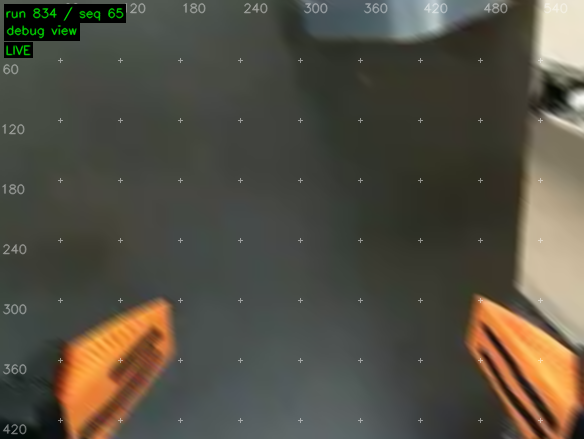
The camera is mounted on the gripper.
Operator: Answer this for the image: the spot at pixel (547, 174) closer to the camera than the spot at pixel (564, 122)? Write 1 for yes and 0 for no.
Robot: 0
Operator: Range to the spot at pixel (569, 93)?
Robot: Around 678 mm.
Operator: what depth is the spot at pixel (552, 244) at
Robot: I'd estimate 1019 mm.
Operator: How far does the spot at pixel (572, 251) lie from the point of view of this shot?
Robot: Approximately 957 mm.
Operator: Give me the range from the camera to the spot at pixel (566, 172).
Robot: Somewhere near 912 mm.
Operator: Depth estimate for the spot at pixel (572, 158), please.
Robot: Looks like 879 mm.
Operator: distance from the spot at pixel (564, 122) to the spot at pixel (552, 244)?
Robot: Looks like 490 mm.
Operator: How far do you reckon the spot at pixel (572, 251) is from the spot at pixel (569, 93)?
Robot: Looks like 453 mm.
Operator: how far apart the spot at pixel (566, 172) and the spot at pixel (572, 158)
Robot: It's about 43 mm.
